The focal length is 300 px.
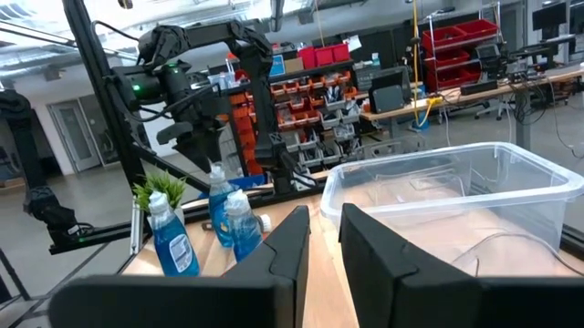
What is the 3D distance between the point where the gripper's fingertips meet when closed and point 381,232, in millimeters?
32

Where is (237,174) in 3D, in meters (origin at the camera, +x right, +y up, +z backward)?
(-0.548, -0.090, -2.907)

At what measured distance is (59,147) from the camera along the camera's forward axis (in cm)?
480.9

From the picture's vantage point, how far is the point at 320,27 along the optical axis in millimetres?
4752

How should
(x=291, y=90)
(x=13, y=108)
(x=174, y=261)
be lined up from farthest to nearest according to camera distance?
(x=291, y=90) > (x=13, y=108) > (x=174, y=261)

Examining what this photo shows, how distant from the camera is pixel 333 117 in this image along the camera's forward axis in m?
2.341

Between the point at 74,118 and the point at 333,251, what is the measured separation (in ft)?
19.213

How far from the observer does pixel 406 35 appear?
470.9 cm

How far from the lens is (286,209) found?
73.9 cm

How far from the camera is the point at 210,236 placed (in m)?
0.676

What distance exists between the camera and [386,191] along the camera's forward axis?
47.4cm

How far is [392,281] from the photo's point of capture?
6.1cm

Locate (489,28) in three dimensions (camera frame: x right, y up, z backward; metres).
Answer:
(2.990, 2.086, -4.431)

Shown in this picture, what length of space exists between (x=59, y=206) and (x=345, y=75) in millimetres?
2020

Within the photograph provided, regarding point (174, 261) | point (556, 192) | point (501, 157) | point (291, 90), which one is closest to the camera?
point (556, 192)

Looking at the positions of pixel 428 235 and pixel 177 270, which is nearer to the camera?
pixel 428 235

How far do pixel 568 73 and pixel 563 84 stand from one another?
0.471 m

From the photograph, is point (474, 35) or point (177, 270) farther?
point (474, 35)

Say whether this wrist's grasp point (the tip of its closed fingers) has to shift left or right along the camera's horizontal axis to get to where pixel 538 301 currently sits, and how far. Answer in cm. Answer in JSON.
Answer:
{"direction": "right", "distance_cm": 1.9}

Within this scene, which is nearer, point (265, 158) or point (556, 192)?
point (556, 192)

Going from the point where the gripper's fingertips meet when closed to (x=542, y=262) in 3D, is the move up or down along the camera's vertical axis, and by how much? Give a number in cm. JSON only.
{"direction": "down", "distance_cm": 7.6}

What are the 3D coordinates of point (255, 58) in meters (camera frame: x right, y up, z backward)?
(-0.089, 0.255, -0.702)

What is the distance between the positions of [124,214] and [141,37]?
315.1cm

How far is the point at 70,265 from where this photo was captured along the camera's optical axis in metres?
2.534

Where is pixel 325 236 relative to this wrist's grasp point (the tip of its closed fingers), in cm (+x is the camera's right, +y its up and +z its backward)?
(5.2, -12.0, -46.4)

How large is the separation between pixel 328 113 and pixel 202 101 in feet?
6.142

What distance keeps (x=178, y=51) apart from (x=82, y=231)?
60.3 cm
